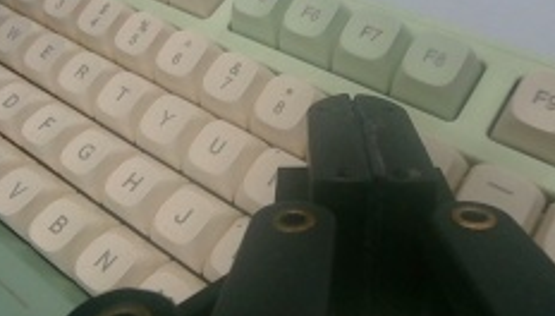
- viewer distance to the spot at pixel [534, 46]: 16.7 centimeters
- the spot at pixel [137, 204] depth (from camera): 13.3 centimeters
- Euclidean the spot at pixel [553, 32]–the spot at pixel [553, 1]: 1.5 centimeters
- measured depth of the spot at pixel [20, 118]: 15.9 centimeters
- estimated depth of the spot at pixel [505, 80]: 12.7 centimeters
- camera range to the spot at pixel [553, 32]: 16.8 centimeters
